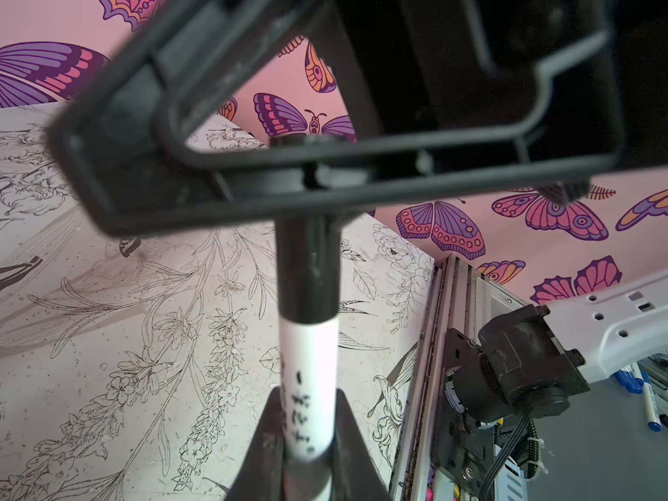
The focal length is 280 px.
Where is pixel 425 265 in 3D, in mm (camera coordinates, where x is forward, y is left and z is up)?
(579, -175, -27)

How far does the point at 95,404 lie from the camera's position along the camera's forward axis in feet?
0.738

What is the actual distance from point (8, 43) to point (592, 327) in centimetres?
79.0

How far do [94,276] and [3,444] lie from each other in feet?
0.494

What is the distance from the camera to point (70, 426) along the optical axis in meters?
0.210

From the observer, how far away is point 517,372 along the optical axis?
302mm

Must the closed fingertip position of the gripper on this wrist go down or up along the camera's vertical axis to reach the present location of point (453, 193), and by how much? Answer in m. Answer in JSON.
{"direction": "up", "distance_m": 0.057}

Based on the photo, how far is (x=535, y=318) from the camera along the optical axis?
314mm

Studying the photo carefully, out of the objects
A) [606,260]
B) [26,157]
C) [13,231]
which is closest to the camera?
[13,231]

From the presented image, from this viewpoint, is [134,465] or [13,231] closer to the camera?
[134,465]

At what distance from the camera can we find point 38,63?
395mm

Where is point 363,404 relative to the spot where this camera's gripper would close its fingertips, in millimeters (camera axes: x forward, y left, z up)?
(241, -42, -118)

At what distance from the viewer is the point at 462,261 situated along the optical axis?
25.07 inches

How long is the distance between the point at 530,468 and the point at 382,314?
0.238 meters

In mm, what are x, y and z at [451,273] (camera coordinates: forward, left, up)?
(592, -230, -42)

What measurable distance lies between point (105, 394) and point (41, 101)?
0.497 metres

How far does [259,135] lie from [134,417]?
0.612 m

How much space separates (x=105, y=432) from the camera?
8.58 inches

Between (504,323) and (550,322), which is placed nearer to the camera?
(550,322)

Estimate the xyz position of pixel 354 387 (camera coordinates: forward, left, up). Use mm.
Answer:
(345, -22, -153)

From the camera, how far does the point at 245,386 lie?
290 millimetres

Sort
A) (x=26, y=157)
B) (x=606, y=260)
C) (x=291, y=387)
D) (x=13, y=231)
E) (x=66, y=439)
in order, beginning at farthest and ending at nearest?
(x=606, y=260) → (x=26, y=157) → (x=13, y=231) → (x=66, y=439) → (x=291, y=387)

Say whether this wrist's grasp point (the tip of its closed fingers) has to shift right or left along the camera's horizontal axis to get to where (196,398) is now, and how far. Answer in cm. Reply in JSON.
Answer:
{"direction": "left", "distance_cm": 12.3}

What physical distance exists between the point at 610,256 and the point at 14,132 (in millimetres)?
966

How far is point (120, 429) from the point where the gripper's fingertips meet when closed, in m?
0.233

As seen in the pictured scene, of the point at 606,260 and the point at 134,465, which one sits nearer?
the point at 134,465

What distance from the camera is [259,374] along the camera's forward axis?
11.96 inches
